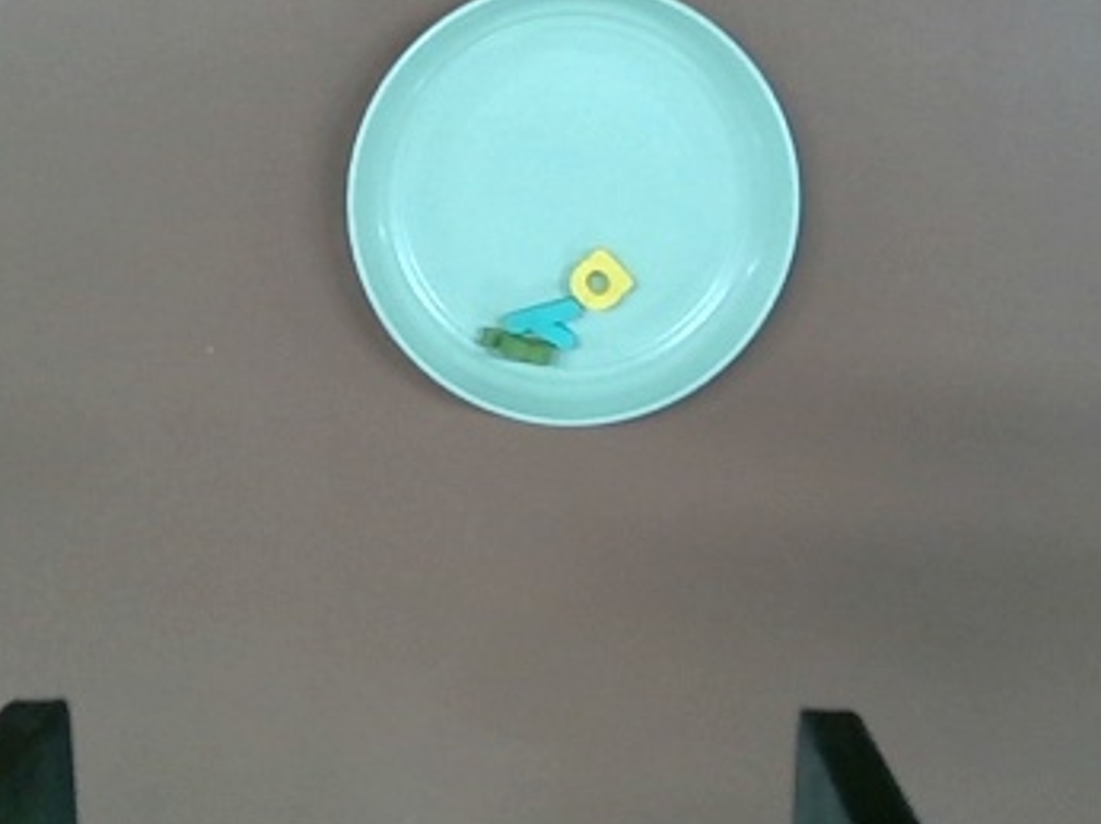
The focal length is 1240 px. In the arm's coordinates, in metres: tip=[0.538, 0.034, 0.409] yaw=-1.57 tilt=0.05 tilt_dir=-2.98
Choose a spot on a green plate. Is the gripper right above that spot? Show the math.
Green plate: at (574, 125)
Going straight down, the gripper lands at: (487, 276)
Error right in the picture: about 0.040 m
Error up in the picture: about 0.068 m
Picture right, in the arm's axes = (cos(yaw), sin(yaw)) = (cos(-1.57), sin(-1.57)) = (0.001, -1.000)
Picture up, in the arm's axes = (-sin(yaw), cos(yaw)) = (1.000, 0.001)
Move = error right * picture right + error up * picture up = 0.040 * (0.001, -1.000) + 0.068 * (1.000, 0.001) = (0.068, -0.040) m
New position = tip + move = (0.538, 0.034) + (0.068, -0.040) = (0.606, -0.006) m
Distance to move = sqrt(0.068^2 + (-0.040)^2) = 0.079 m
Lined up (within 0.02 m)? 0.079 >= 0.02, so no
